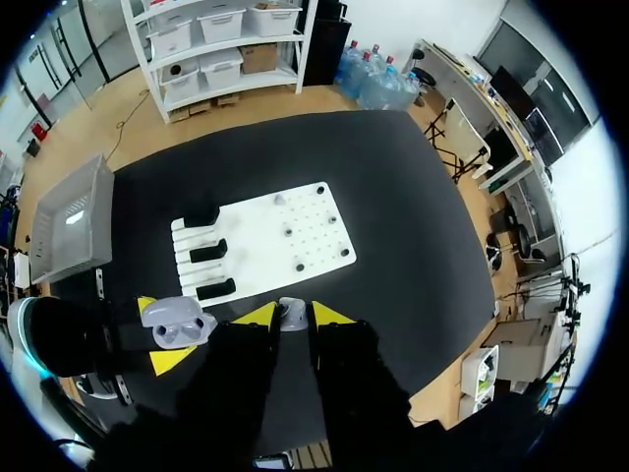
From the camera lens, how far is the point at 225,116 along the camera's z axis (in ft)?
4.46

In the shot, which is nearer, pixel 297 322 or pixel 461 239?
pixel 297 322

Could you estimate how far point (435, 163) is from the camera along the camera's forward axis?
0.47 metres

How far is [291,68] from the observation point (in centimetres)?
143.8

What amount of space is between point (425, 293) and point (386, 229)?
0.508 feet

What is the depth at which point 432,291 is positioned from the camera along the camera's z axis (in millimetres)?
353

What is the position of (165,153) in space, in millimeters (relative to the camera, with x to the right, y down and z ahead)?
(-305, -169, 370)

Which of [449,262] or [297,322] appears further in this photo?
[449,262]

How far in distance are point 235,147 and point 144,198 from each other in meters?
0.22

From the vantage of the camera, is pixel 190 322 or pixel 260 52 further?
pixel 260 52

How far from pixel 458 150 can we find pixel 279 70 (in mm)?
1565

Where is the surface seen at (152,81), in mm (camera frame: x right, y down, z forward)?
(-1031, -1027, 870)

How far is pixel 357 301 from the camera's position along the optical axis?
331 mm

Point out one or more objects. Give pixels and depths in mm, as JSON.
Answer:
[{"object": "small pale earbud", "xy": [292, 310], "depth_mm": 105}]

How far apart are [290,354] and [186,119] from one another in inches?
69.04

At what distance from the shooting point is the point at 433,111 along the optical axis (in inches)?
70.85

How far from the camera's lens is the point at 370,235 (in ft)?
1.22

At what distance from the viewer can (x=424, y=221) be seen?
0.40 meters
